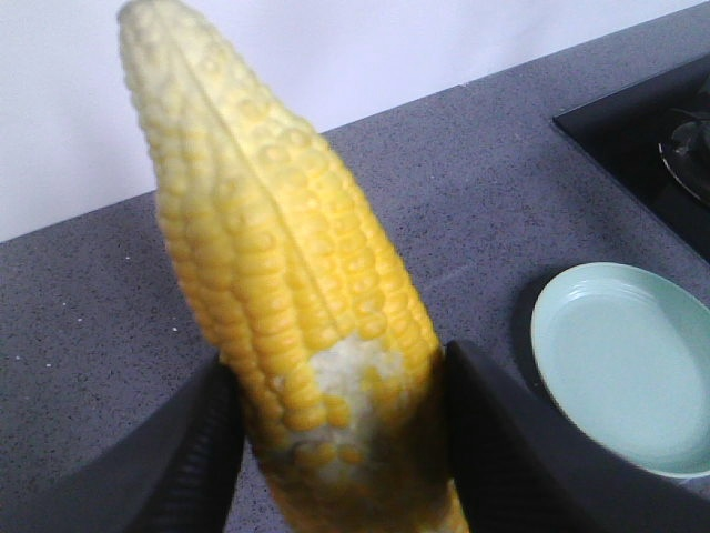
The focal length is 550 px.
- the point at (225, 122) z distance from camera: 3.7 in
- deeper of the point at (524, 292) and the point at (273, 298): The point at (524, 292)
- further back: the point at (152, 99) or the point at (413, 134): The point at (413, 134)
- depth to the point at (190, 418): 3.4 in
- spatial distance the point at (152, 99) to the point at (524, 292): 19.2 in
